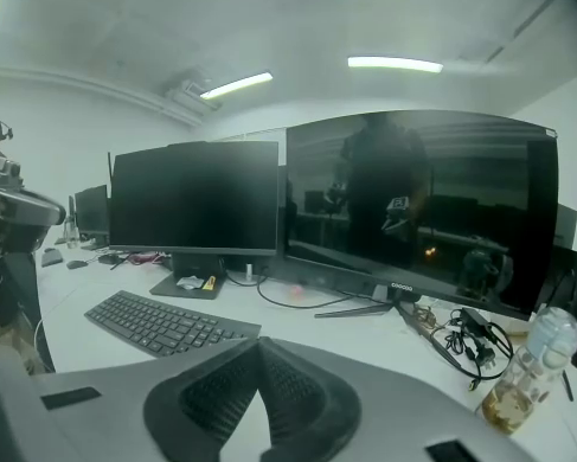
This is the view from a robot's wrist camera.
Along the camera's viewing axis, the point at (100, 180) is 1773 millimeters out.
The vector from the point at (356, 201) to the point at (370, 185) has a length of 46 millimeters.
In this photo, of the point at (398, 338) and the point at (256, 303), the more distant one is the point at (256, 303).
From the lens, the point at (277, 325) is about 365 millimeters away.
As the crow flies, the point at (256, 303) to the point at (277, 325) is 103 millimeters.
